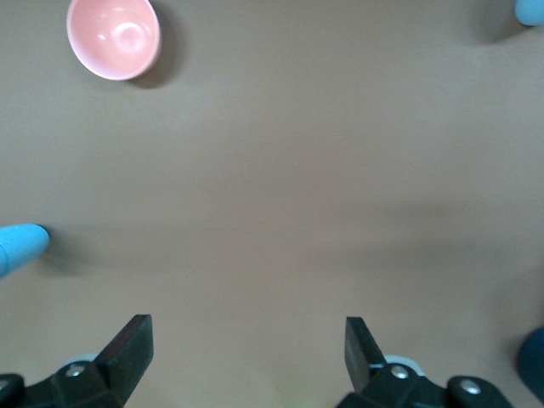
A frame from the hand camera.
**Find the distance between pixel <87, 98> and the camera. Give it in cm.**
~55.0 centimetres

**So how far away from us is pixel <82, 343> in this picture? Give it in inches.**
~25.8 inches

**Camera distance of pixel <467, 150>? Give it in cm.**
~53.8 centimetres

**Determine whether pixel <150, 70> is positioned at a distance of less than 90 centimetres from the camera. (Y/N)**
Y

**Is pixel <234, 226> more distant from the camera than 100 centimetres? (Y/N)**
N

